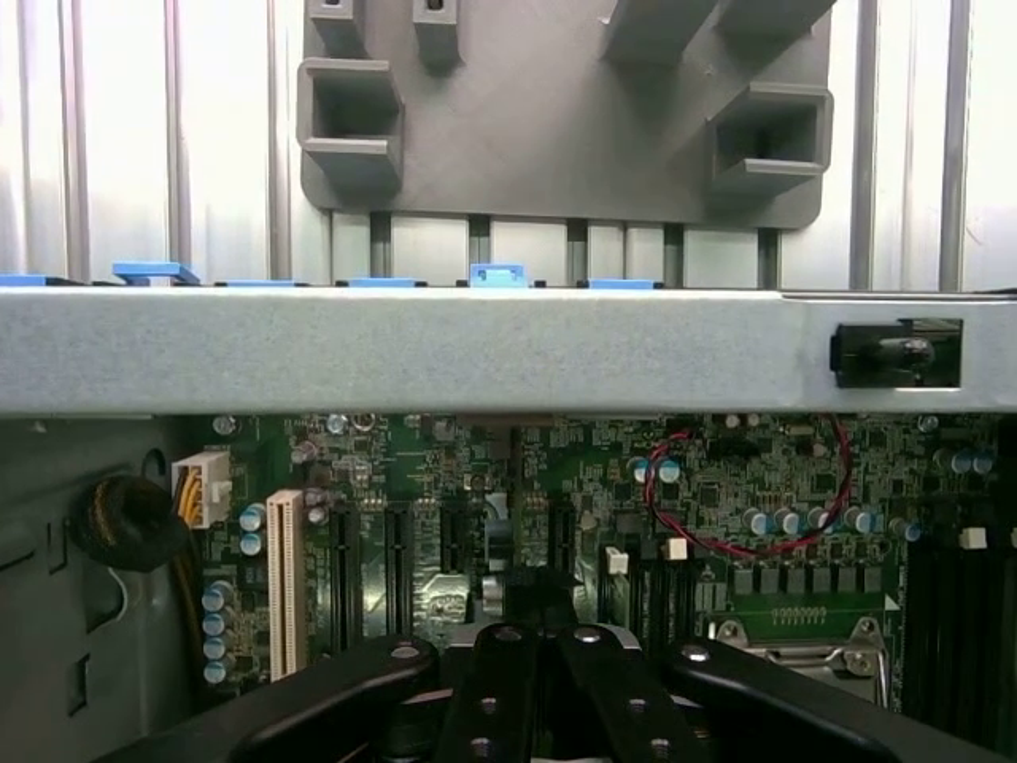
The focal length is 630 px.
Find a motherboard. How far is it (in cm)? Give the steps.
Location: (404, 520)
Opposite edges: (203, 556), (908, 561)
Apparent size = √((908 − 203)² + (561 − 556)²) = 705 px
True size ≈ 27.4 cm
Distance = focal length × true size / apparent size = 630 × 27.4 / 705 = 24.5 cm
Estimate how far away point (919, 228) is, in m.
0.262
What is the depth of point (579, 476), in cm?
23.9
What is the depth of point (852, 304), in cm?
8.8
